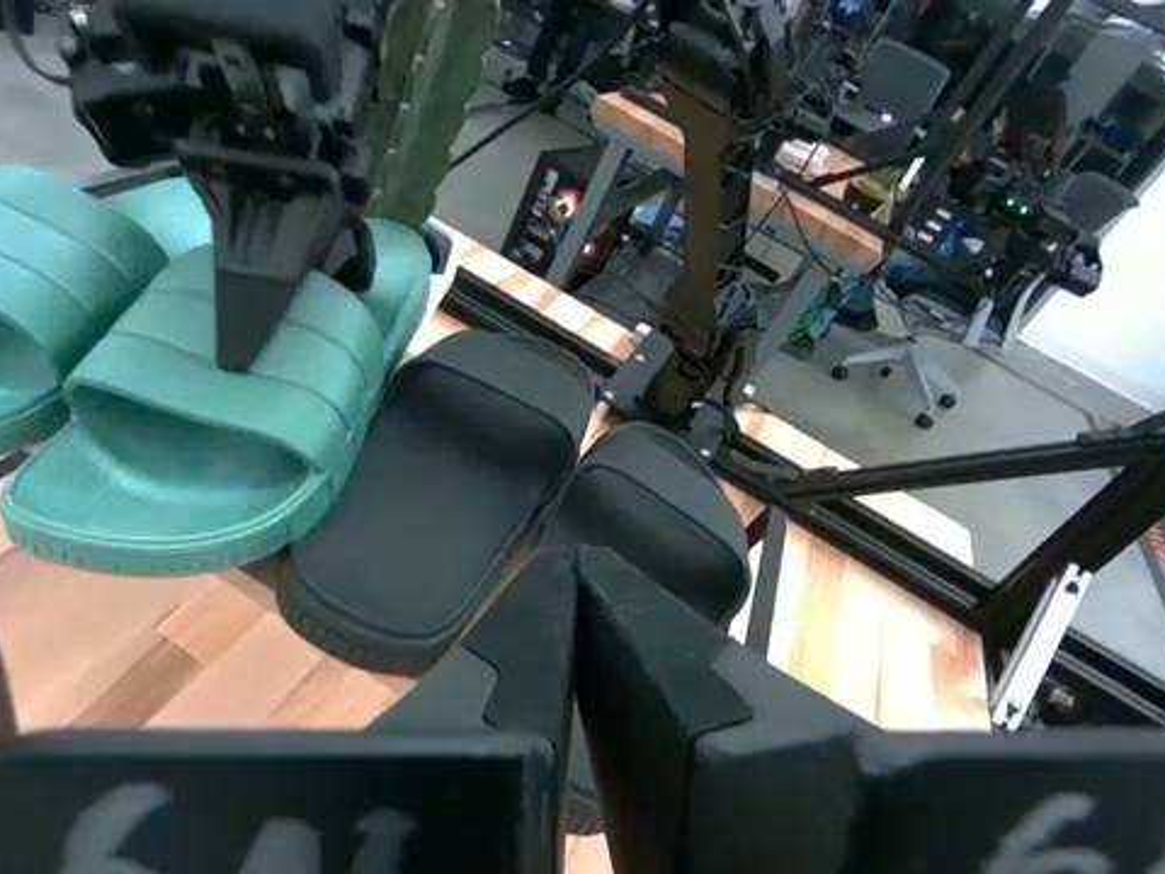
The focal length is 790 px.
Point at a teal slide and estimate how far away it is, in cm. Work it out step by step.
Pixel: (190, 474)
Opposite edges: (111, 330), (351, 463)
Apparent size = sqrt((351 - 111)**2 + (463 - 330)**2) = 274 px
Physical size ~ 10.3 cm
Distance from the camera = focal length * physical size / apparent size = 790 * 10.3 / 274 = 29.7 cm
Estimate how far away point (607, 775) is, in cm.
8.4
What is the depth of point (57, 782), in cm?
3.4
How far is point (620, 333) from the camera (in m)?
0.97
